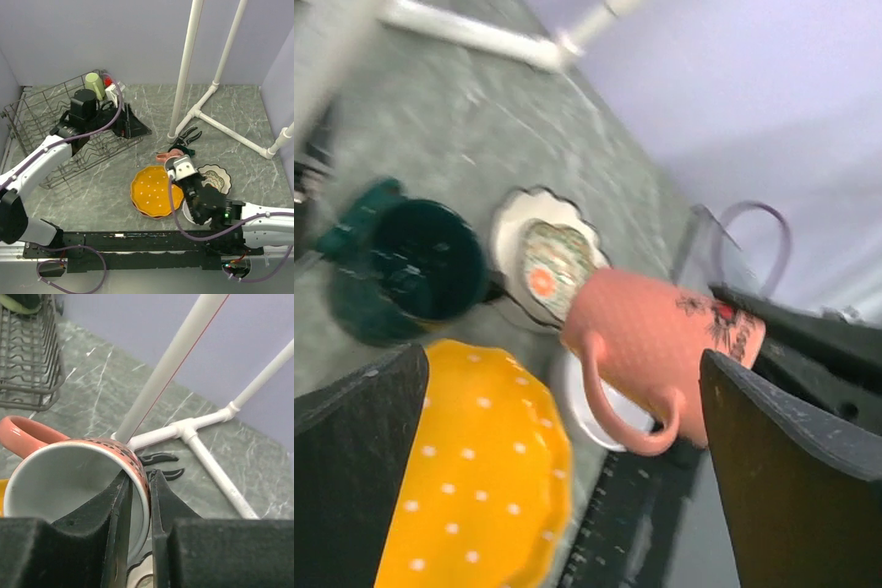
<question>Tool tip moves 10 in along its heading. Still short of the dark teal mug seen at x=415, y=263 afterwards? Return JSON.</question>
<answer>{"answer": false}</answer>
<question>do i go right to grab the dark teal mug seen at x=415, y=263? Return JSON.</question>
<answer>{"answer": false}</answer>
